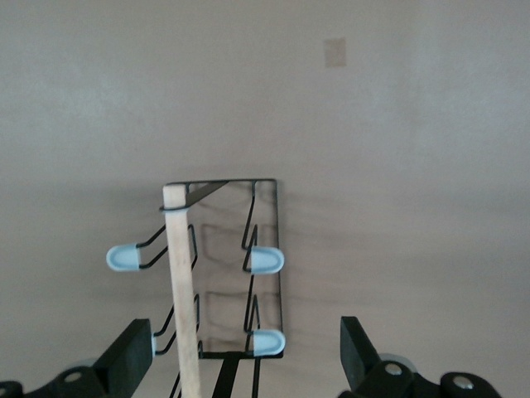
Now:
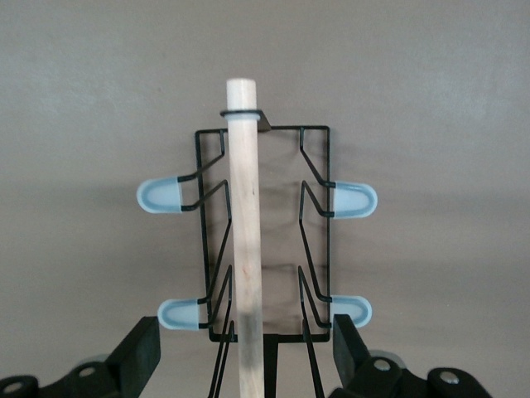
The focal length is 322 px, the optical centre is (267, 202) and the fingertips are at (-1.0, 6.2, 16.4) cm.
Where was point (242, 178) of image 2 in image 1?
[175, 252]
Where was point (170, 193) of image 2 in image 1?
[130, 256]
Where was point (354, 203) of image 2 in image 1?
[266, 262]
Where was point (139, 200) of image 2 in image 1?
[108, 260]
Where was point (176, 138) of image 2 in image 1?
[151, 187]
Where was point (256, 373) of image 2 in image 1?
[192, 389]
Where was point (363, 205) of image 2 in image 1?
[273, 264]
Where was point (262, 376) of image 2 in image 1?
[197, 391]
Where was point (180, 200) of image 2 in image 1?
[138, 260]
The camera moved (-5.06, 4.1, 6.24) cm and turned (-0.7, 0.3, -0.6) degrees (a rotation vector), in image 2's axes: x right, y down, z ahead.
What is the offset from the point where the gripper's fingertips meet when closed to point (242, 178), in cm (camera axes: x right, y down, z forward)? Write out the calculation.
Match in image 1: (175, 252)
Lens distortion: small
Corrected for the turn = (175, 252) rotated by (0.7, -0.3, 0.6) degrees = (173, 247)
Disparity in x = 173 - 242 = -69 px
Pixels from centre = 173 - 267 = -94 px
Depth = (focal length * move right - pixels from centre * move ahead) / disparity = (322 * (-5.06) - (-94) * 6.24) / (-69) = (-1629.32 - (-586.56)) / (-69) = -1042.76 / (-69) = 15.1 cm
Right of the camera = (x - centre x) * depth / focal length = (242 - 267) * 15.1 / 322 = -1.2 cm
Down from the camera = (y - centre y) * depth / focal length = (178 - 202) * 15.1 / 322 = -1.1 cm
From the fingertips = (right, down, depth) - fingertips = (-1.2, -1.1, 15.1) - (-1.0, 6.2, 16.4) = (-0.2, -7.3, -1.3) cm
Between the fingers? no
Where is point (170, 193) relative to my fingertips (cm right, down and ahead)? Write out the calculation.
Match in image 1: (130, 256)
Lens distortion: small
Corrected for the turn = (130, 256) rotated by (0.7, -0.3, 0.6) degrees = (128, 251)
Disparity in y = 251 - 193 = 58 px
Pixels from centre = 251 - 202 = 49 px
Depth = (focal length * move down - pixels from centre * move ahead) / disparity = (322 * 4.1 - 49 * 6.24) / 58 = (1320.2 - 305.76) / 58 = 1014.44 / 58 = 17.5 cm
Right of the camera = (x - centre x) * depth / focal length = (170 - 267) * 17.5 / 322 = -5.3 cm
Down from the camera = (y - centre y) * depth / focal length = (193 - 202) * 17.5 / 322 = -0.5 cm
From the fingertips = (right, down, depth) - fingertips = (-5.3, -0.5, 17.5) - (-1.0, 6.2, 16.4) = (-4.3, -6.7, 1.1) cm
Between the fingers? no
